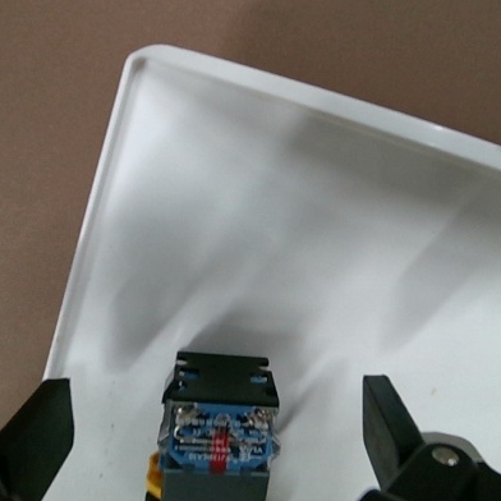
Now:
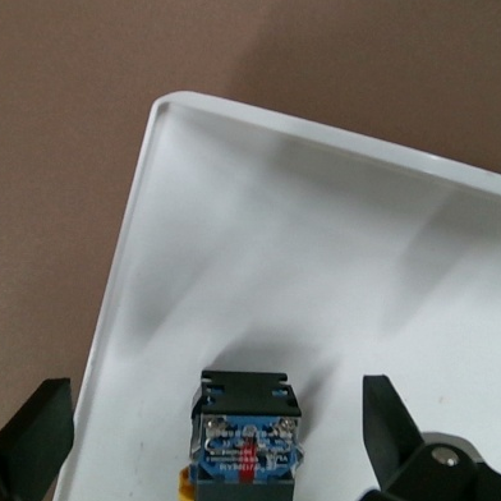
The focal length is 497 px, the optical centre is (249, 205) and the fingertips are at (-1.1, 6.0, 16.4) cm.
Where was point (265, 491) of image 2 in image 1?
[237, 483]
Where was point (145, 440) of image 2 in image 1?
[116, 421]
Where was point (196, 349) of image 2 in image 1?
[172, 328]
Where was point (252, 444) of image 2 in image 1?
[224, 433]
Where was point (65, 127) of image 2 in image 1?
[45, 84]
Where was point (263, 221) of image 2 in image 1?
[253, 196]
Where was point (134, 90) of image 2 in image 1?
[121, 47]
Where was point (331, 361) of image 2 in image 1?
[317, 348]
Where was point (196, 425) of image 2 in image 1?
[166, 411]
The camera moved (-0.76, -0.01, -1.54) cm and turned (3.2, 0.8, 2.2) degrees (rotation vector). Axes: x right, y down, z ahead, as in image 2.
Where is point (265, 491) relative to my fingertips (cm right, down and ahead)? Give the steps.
Match in image 1: (237, 483)
Lens distortion: small
Without the rotation = (237, 483) rotated by (-3.2, -0.8, -2.2) degrees = (241, 521)
Shift in y = 521 - 491 = 30 px
Pixels from centre = 521 - 205 = 316 px
Depth = (focal length × move down - pixels from centre × move ahead) / shift = (497 × (-0.01) - 316 × (-1.54)) / 30 = (-4.97 - (-486.64)) / 30 = 481.67 / 30 = 16.1 cm
Right of the camera = (x - centre x) × depth / focal length = (265 - 249) × 16.1 / 497 = 0.5 cm
Down from the camera = (y - centre y) × depth / focal length = (491 - 205) × 16.1 / 497 = 9.3 cm
Offset = (right, down, depth) - fingertips = (0.5, 9.3, 16.1) - (-1.1, 6.0, 16.4) = (1.6, 3.3, -0.3) cm
Would closing now pinch that exact spot? no
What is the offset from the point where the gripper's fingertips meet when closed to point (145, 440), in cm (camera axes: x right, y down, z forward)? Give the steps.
Match in image 1: (116, 421)
Lens distortion: small
Without the rotation = (116, 421) rotated by (-3.2, -0.8, -2.2) degrees = (114, 461)
Shift in x = 114 - 145 = -31 px
Pixels from centre = 114 - 249 = -135 px
Depth = (focal length × move right - pixels from centre × move ahead) / shift = (497 × (-0.76) - (-135) × (-1.54)) / (-31) = (-377.72 - 207.9) / (-31) = -585.62 / (-31) = 18.9 cm
Right of the camera = (x - centre x) × depth / focal length = (145 - 249) × 18.9 / 497 = -4.0 cm
Down from the camera = (y - centre y) × depth / focal length = (440 - 205) × 18.9 / 497 = 8.9 cm
Offset = (right, down, depth) - fingertips = (-4.0, 8.9, 18.9) - (-1.1, 6.0, 16.4) = (-2.9, 2.9, 2.5) cm
Would closing now pinch that exact spot? no
